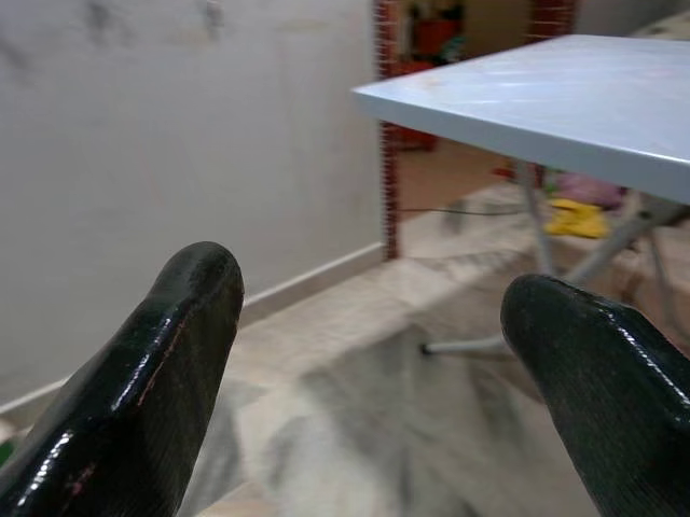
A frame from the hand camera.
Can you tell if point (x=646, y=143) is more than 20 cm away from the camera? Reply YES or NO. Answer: YES
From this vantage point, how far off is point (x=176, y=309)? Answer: about 7.3 cm
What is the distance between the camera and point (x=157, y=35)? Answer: about 95.8 cm
